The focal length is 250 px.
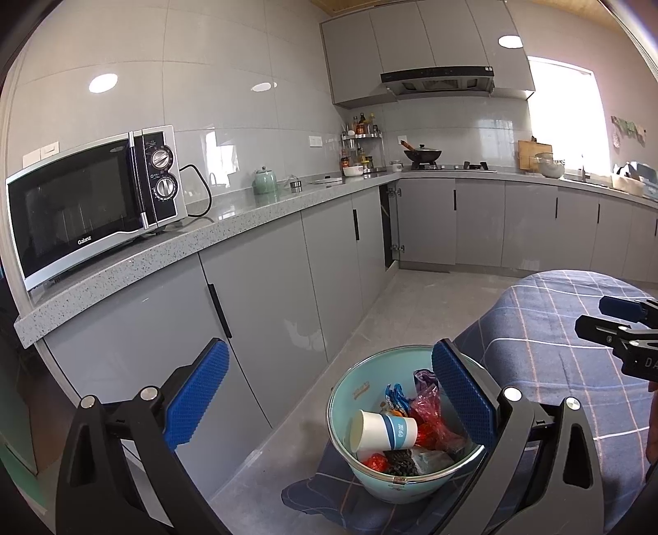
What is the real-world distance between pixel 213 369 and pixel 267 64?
1842mm

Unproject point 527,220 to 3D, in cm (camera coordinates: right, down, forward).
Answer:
(143.2, -36.0, 139.7)

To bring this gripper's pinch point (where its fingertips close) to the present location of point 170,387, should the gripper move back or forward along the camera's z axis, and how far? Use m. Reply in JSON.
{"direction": "back", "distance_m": 0.060}

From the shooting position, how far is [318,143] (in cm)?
183.9

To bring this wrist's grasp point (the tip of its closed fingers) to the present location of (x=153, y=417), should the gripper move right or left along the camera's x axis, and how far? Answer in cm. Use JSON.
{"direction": "left", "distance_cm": 5.3}

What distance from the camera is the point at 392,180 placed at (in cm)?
163.2

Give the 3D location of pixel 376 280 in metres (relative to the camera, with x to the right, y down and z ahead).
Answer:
(0.284, 0.059, 1.521)

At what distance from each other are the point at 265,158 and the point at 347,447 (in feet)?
4.893

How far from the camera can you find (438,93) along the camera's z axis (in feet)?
5.676

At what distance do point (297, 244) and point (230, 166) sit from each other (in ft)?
2.390

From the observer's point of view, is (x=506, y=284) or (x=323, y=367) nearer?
(x=323, y=367)

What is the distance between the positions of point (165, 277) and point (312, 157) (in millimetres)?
1636

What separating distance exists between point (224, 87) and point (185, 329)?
1274 millimetres

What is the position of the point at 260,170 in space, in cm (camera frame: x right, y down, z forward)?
(-38.1, -55.7, 129.7)

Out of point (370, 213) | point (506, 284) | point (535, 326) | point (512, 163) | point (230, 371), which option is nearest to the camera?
point (535, 326)

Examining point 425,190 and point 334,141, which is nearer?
point 425,190

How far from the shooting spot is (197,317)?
510mm

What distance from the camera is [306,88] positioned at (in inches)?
63.79

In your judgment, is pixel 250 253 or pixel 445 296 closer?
pixel 250 253

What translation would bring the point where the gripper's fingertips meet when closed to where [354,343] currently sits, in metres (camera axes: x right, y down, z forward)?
(0.131, 0.345, 1.150)

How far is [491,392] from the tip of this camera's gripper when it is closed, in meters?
0.086

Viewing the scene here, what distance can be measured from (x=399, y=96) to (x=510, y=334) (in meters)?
2.391

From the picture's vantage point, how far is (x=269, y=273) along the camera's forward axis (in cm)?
71.0

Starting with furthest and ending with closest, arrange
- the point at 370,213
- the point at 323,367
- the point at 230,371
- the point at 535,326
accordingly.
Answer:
the point at 370,213
the point at 323,367
the point at 230,371
the point at 535,326

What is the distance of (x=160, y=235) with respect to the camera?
48.7cm

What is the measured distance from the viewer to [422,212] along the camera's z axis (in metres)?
1.794

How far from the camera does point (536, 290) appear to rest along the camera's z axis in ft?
1.324
